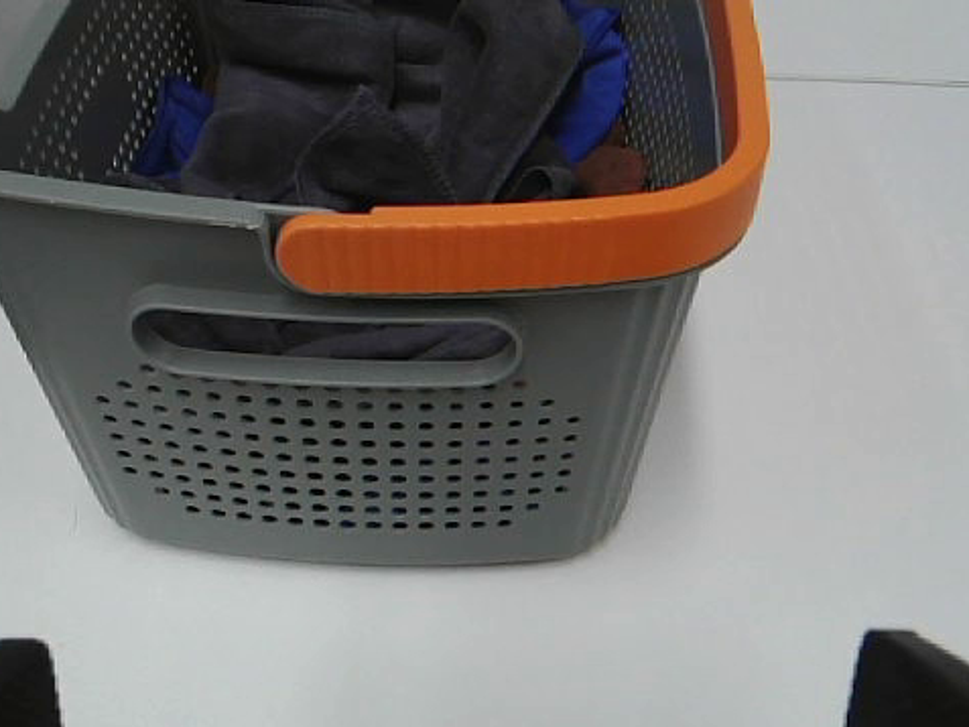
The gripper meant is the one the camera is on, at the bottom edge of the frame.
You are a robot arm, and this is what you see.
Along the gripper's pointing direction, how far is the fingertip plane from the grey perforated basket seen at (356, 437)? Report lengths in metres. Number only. 0.223
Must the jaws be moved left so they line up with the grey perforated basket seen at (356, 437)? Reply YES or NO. YES.
